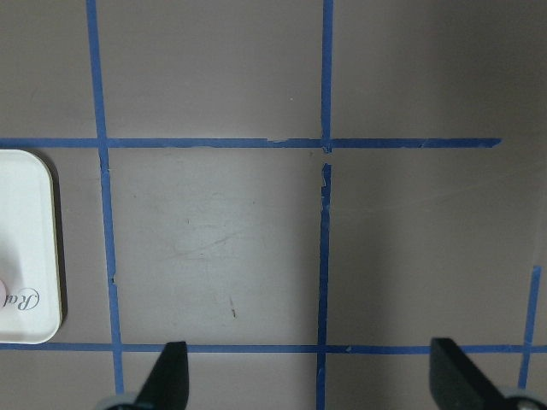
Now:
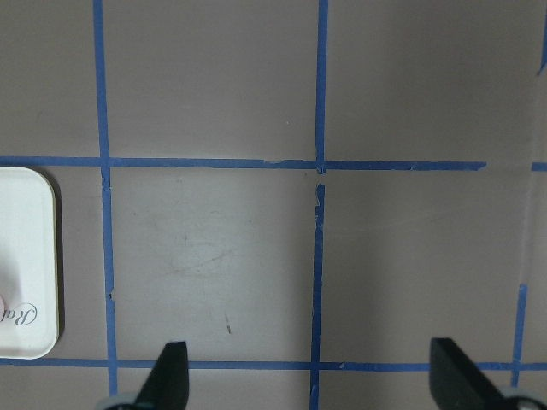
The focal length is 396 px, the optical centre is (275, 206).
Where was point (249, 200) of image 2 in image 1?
[252, 181]
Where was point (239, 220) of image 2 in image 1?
[243, 202]
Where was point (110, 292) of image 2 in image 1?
[112, 276]
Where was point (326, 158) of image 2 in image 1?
[332, 136]
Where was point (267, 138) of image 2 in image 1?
[271, 116]
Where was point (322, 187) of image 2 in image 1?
[329, 167]
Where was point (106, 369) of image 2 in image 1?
[111, 353]
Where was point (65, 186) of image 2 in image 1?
[62, 169]
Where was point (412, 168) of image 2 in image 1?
[423, 146]
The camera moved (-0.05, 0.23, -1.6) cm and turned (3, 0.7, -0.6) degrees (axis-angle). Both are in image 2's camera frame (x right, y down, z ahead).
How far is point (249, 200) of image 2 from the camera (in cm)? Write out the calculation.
Match in image 1: (252, 181)
Lens distortion: small
Without the rotation = (252, 181) rotated by (-3, -0.7, 0.6) degrees = (247, 201)
Parallax in x = 247 - 249 = -2 px, too small to triangulate
Depth by eye: about 44.9 cm
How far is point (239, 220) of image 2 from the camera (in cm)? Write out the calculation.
Match in image 1: (243, 202)
Lens distortion: small
Without the rotation = (243, 202) rotated by (-3, -0.7, 0.6) degrees = (238, 222)
Parallax in y = 222 - 220 = 2 px, too small to triangulate
Depth by eye: about 45.2 cm
